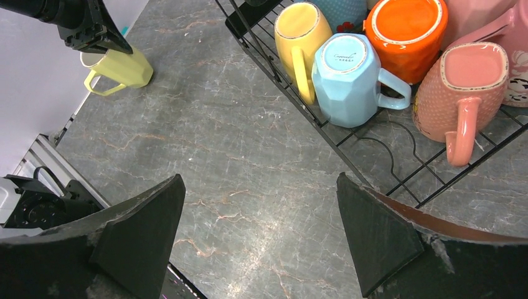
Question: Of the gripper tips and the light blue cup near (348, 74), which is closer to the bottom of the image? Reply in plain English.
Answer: The gripper tips are closer to the bottom edge than the light blue cup near (348, 74).

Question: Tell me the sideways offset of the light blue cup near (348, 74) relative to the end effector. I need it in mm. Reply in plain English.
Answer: Measured left/right from the fingertips, the light blue cup near (348, 74) sits 90 millimeters to the right.

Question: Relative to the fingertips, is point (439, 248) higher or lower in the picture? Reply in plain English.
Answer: In the picture, point (439, 248) appears lower than the fingertips.

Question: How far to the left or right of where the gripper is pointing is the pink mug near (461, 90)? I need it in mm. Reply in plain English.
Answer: Laterally, the pink mug near (461, 90) lies away from the gripper tips by 179 millimeters to the right.

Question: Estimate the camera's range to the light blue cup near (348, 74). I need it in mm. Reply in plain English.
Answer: The camera is separated from the light blue cup near (348, 74) by 276 millimeters.

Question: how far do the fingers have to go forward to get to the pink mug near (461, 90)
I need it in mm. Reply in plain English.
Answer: The approach depth from the fingertips to the pink mug near (461, 90) is about 111 millimeters.

